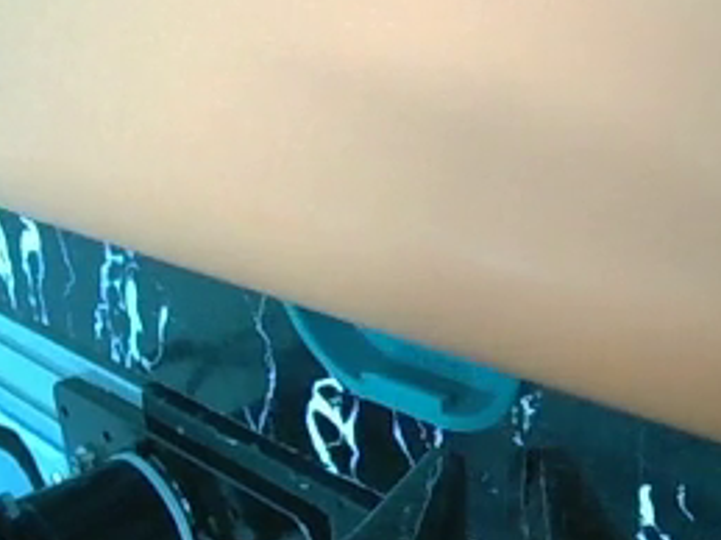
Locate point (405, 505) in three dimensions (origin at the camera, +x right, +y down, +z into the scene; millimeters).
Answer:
(5, 26, 119)

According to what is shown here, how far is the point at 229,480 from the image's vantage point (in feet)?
1.433

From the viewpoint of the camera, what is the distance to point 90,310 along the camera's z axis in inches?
19.72

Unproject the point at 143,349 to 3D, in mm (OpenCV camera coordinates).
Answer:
(-88, 33, 470)

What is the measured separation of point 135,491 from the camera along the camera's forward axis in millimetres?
451

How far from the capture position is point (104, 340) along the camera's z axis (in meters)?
0.499

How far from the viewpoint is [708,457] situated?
0.250 meters

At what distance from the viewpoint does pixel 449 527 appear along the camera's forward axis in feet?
0.414

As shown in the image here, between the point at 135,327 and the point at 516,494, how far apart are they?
0.215 m

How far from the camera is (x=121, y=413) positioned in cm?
50.0

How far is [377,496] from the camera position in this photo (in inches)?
14.55

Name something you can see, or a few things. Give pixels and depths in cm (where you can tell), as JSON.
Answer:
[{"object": "blurred orange wall", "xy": [544, 32]}, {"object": "latch", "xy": [399, 385], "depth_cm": 31.8}]
